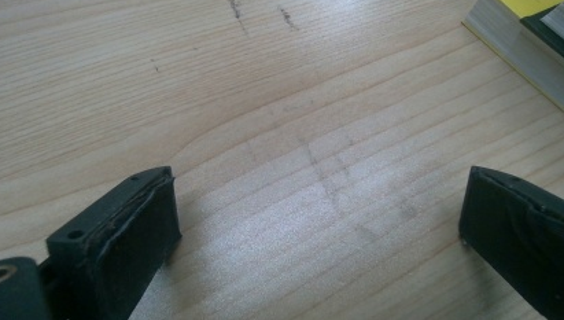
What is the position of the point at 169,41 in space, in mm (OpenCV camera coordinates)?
(-51, -53, 134)

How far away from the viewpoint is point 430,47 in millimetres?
130

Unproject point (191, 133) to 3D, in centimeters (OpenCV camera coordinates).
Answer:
(-3.5, -1.0, 11.4)

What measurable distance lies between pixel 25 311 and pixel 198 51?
11.1 centimetres

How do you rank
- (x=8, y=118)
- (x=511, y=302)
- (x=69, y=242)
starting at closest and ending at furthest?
(x=69, y=242)
(x=511, y=302)
(x=8, y=118)

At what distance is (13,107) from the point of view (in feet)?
0.395

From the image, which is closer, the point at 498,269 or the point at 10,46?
the point at 498,269

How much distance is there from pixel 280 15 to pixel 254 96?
0.048 metres

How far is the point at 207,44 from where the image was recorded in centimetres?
13.3

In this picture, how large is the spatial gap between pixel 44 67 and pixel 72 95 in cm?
2.2

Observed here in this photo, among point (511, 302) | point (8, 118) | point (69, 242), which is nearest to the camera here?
point (69, 242)

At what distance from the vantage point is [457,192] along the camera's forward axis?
102mm

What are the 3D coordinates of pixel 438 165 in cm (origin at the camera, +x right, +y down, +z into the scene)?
(5.6, 0.2, 10.6)

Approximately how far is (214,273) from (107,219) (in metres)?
0.042

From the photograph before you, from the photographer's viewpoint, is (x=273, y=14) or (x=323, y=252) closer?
(x=323, y=252)

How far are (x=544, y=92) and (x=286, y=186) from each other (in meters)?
0.111

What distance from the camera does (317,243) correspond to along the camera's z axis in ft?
0.314

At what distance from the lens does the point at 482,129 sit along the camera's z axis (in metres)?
0.112

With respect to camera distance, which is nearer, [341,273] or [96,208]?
[96,208]

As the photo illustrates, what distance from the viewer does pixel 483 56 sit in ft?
0.418

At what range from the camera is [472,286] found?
0.089 meters

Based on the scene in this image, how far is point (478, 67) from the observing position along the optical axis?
0.410 ft
